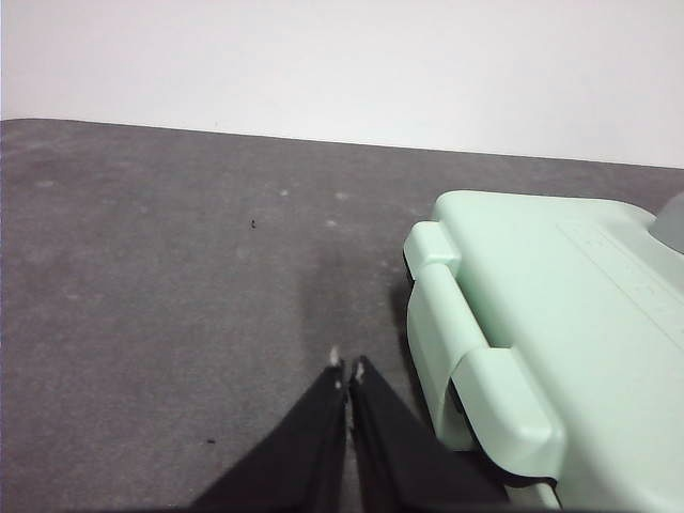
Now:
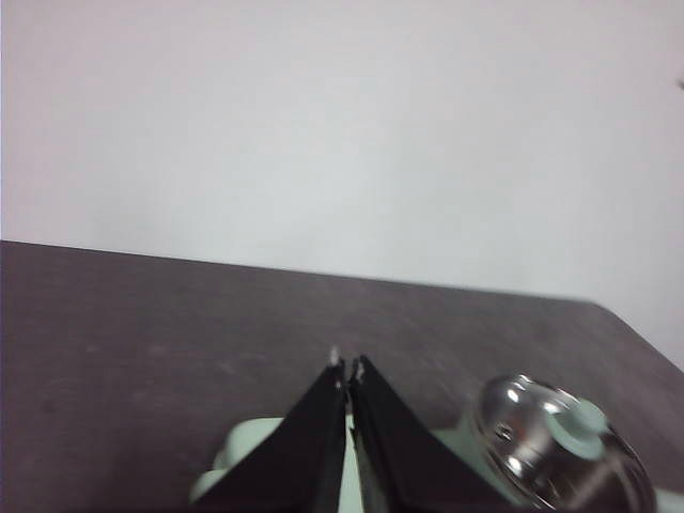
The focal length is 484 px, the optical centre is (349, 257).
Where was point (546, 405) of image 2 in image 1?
out of view
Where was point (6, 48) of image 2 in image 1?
out of view
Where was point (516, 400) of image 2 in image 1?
out of view
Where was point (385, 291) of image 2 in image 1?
[573, 166]
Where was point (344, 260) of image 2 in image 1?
[522, 134]
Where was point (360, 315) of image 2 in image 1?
[549, 181]
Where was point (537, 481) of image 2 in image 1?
out of view
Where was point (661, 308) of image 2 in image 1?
out of view
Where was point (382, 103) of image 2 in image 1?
out of view
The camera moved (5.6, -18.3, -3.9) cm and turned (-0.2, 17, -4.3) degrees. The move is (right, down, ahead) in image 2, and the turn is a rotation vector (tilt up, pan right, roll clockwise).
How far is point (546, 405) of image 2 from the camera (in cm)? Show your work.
Match in image 1: out of view, so can't triangulate
Estimated depth: about 46.2 cm
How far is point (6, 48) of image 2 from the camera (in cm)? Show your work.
Match in image 1: out of view, so can't triangulate
Estimated depth: about 52.1 cm
